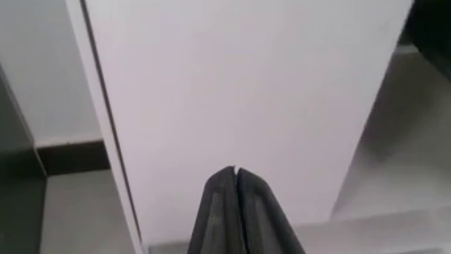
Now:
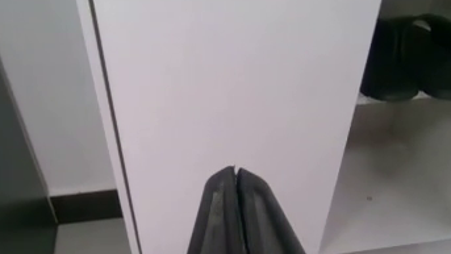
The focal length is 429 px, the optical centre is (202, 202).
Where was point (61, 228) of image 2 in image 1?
[50, 180]
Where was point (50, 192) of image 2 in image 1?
[37, 143]
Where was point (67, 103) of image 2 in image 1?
[50, 44]
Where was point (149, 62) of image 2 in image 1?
[146, 12]
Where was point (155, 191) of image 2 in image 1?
[154, 159]
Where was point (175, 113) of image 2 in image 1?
[178, 73]
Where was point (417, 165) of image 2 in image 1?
[439, 117]
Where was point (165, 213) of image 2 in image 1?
[164, 182]
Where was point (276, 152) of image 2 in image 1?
[294, 116]
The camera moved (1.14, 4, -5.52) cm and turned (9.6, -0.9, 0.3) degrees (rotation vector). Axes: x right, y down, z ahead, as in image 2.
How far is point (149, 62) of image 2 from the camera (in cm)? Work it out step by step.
In image 1: (146, 12)
Lens distortion: small
Without the rotation = (146, 12) rotated by (-9.6, 0.9, -0.3) degrees = (155, 93)
Shift in y = 93 − 62 = 31 px
Pixels from centre = 93 − 202 = -109 px
Depth = (focal length × move down − pixels from centre × move ahead) / shift = (429 × 4 − (-109) × (-5.52)) / 31 = (1716 − 601.68) / 31 = 1114.32 / 31 = 35.9 cm
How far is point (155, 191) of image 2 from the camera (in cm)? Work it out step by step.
In image 1: (154, 159)
Lens distortion: small
Without the rotation = (154, 159) rotated by (-9.6, 0.9, -0.3) degrees = (161, 231)
Shift in y = 231 − 191 = 40 px
Pixels from centre = 231 − 202 = 29 px
Depth = (focal length × move down − pixels from centre × move ahead) / shift = (429 × 4 − 29 × (-5.52)) / 40 = (1716 − (-160.08)) / 40 = 1876.08 / 40 = 46.9 cm
